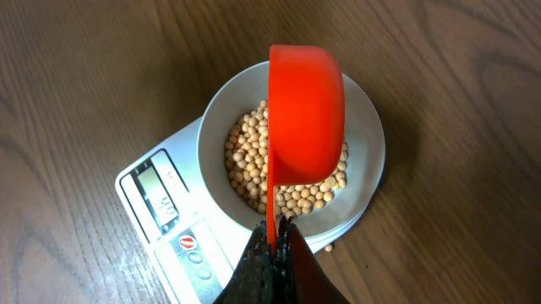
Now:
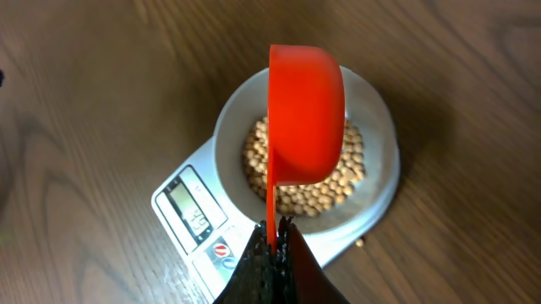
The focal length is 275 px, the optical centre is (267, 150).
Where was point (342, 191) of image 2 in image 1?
[322, 196]
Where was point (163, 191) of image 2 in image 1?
[130, 173]
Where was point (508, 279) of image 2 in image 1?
[455, 292]
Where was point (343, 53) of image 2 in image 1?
[336, 58]
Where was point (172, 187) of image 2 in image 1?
[140, 170]
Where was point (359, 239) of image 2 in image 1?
[329, 245]
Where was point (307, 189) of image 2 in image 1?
[287, 191]
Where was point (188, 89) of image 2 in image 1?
[169, 67]
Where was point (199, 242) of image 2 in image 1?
[164, 232]
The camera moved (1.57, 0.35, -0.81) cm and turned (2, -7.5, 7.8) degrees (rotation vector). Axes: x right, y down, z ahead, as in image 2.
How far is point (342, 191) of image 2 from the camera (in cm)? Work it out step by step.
Match in image 1: (322, 196)
Lens distortion: small
Corrected for the turn = (322, 196) rotated by (-2, 7.5, -7.8) degrees = (368, 197)
Parallax in x = 368 - 342 = 26 px
Pixels from centre = 368 - 267 = 101 px
Depth = (focal length * move right - pixels from centre * move ahead) / parallax = (275 * 1.57 - 101 * (-0.81)) / 26 = (431.75 - (-81.81)) / 26 = 513.56 / 26 = 19.8 cm
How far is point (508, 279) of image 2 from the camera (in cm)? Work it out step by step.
Match in image 1: (455, 292)
Lens distortion: small
Corrected for the turn = (455, 292) rotated by (-2, 7.5, -7.8) degrees = (539, 288)
Parallax in x = 539 - 508 = 31 px
Pixels from centre = 539 - 267 = 272 px
Depth = (focal length * move right - pixels from centre * move ahead) / parallax = (275 * 1.57 - 272 * (-0.81)) / 31 = (431.75 - (-220.32)) / 31 = 652.07 / 31 = 21.0 cm
